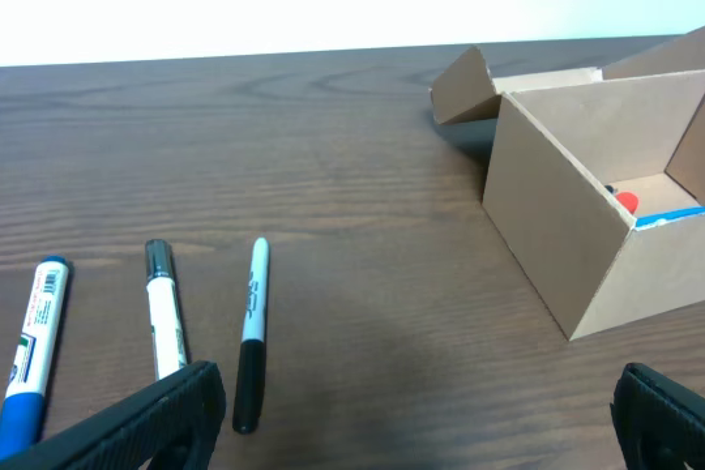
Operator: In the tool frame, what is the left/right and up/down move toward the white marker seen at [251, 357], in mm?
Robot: Left: 91 mm / down: 92 mm.
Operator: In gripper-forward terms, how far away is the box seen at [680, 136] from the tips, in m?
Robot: 0.293 m.
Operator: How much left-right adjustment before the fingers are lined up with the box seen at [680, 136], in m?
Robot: Right: 0.229 m.
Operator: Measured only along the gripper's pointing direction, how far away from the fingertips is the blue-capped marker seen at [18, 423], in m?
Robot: 0.071 m.
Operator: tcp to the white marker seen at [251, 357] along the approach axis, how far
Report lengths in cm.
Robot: 11.1 cm.
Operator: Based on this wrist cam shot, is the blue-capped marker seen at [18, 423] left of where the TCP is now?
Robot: Yes.
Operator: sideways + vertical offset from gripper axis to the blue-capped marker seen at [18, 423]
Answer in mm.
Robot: Left: 190 mm / down: 98 mm.
